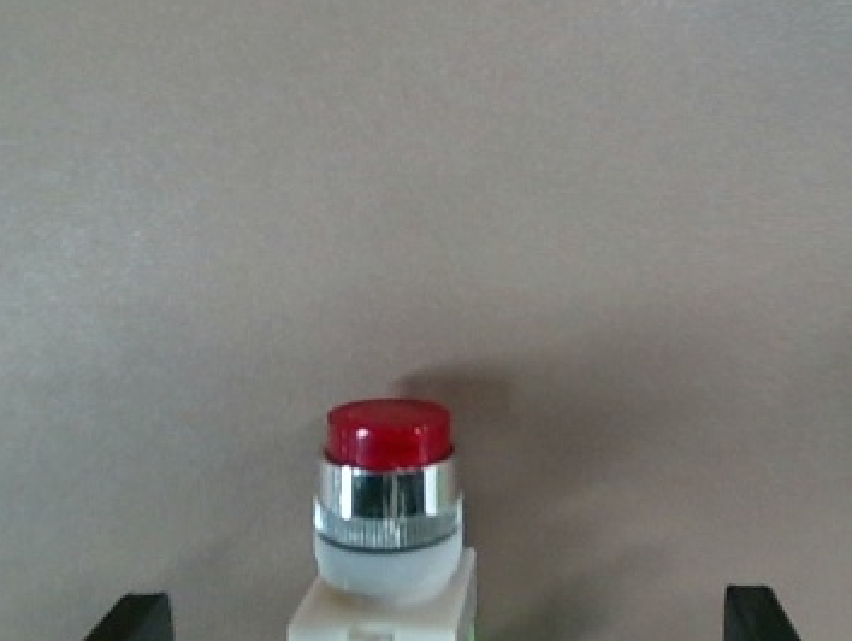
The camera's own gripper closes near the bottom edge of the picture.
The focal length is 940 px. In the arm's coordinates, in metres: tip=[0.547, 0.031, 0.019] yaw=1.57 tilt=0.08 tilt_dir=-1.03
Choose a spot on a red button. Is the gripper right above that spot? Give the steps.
Red button: at (386, 598)
Spot straight below the gripper: (459, 594)
Offset right in the image ≈ -0.012 m
Offset up in the image ≈ 0.000 m
Image right, in the arm's axes = (cos(yaw), sin(yaw)) = (cos(1.57), sin(1.57)) = (0.001, 1.000)
Image up, in the arm's axes = (-sin(yaw), cos(yaw)) = (-1.000, 0.001)
Move = offset right × image right + offset up × image up = -0.012 × (0.001, 1.000) + 0.000 × (-1.000, 0.001) = (0.000, -0.012) m
New position = tip + move = (0.547, 0.031) + (0.000, -0.012) = (0.547, 0.019) m
Distance to move = √(0.000² + (-0.012)²) = 0.012 m
Lined up (within 0.02 m)? 0.012 < 0.02, so yes
